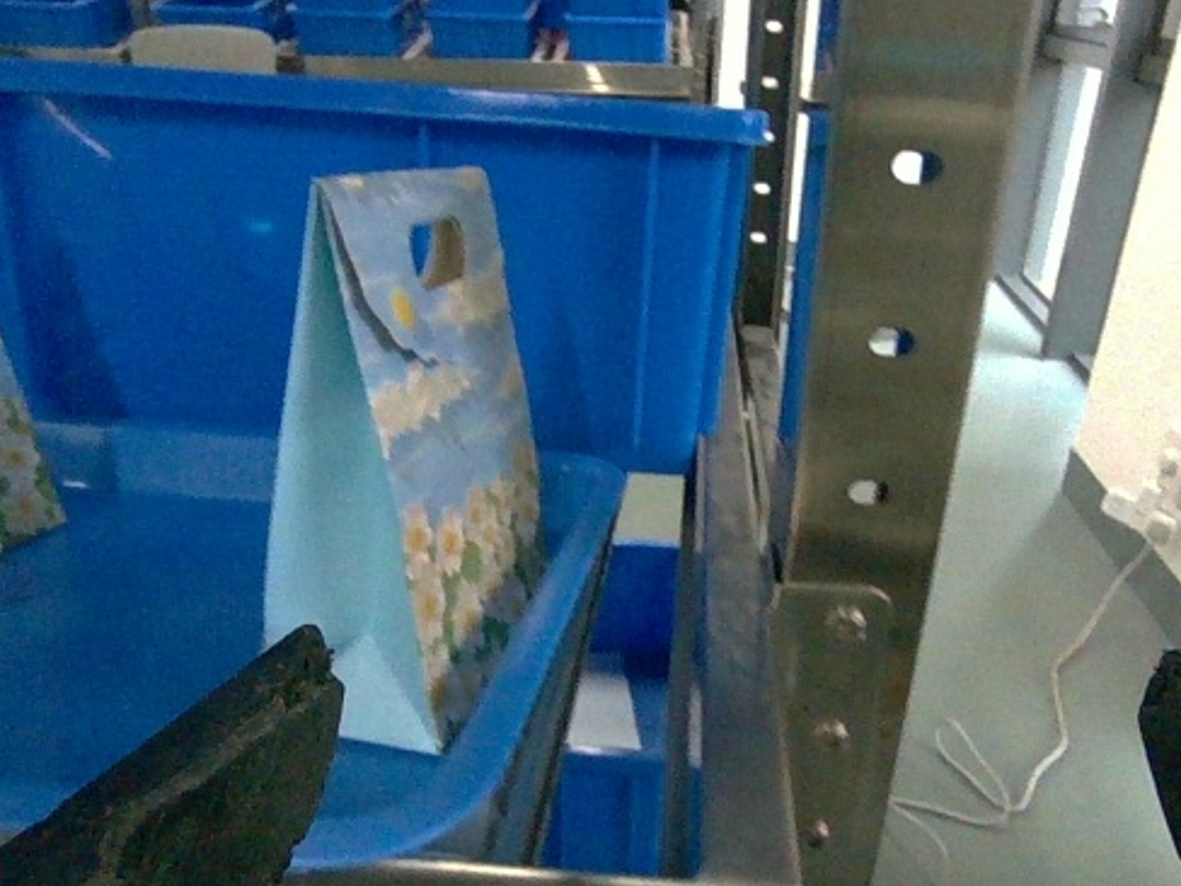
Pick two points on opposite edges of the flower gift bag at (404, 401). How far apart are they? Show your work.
Actual size ≈ 15.6 cm
Edge pixels: (404, 173), (404, 746)
Size in the image = 746 - 173 = 573 px
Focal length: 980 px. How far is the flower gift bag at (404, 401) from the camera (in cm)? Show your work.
Depth = focal length × actual size / size in the image = 980 × 15.6 / 573 = 26.7 cm
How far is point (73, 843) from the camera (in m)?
0.069
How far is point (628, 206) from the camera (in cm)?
41.7
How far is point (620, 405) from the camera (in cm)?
44.6
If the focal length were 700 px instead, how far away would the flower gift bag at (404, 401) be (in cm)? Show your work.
Depth = focal length × actual size / size in the image = 700 × 15.6 / 573 = 19.1 cm
